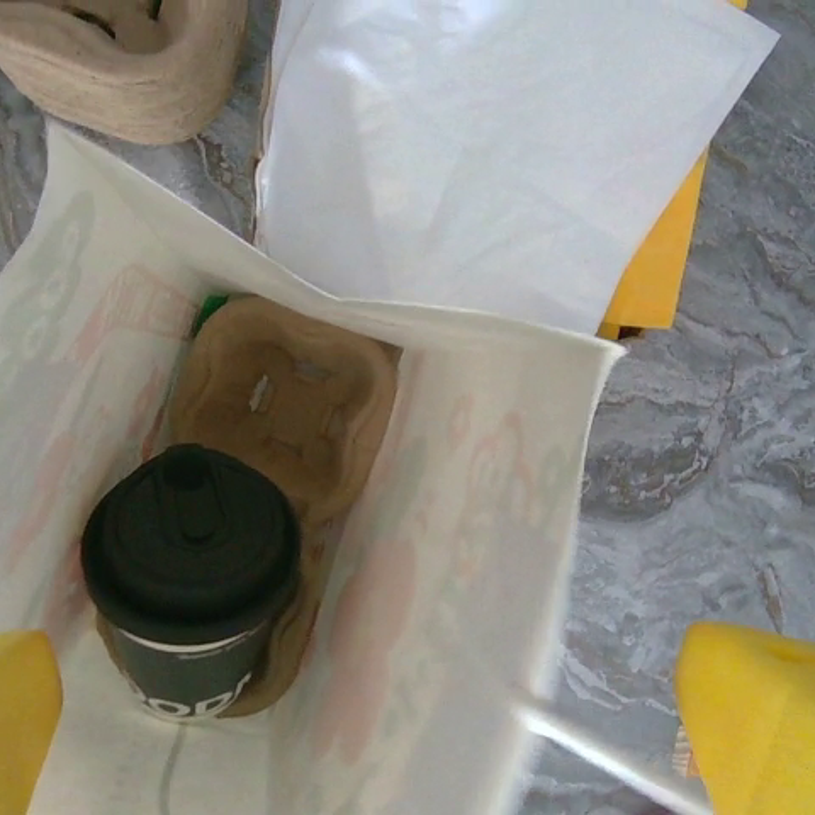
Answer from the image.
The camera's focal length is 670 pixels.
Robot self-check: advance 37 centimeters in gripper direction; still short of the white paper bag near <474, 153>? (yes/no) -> No
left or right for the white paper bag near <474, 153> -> Right
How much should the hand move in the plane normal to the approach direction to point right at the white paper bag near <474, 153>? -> 5.8 centimeters right, 4.5 centimeters up
